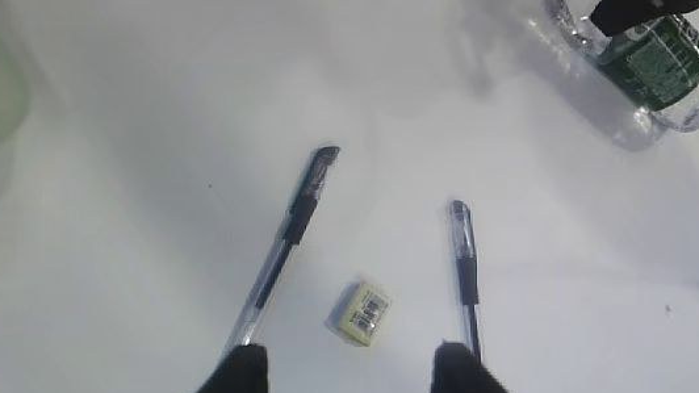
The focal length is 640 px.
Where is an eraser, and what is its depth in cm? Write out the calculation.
Location: (365, 313)
Edge pixels: (350, 340), (376, 288)
Span in the image = √((376 − 350)² + (340 − 288)²) = 58 px
Physical span ≈ 3.4 cm
Distance = focal length × physical span / span in the image = 640 × 3.4 / 58 = 37.5 cm
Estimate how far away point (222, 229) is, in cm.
36.3
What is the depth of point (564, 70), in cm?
48.7
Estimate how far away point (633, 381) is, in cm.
44.2
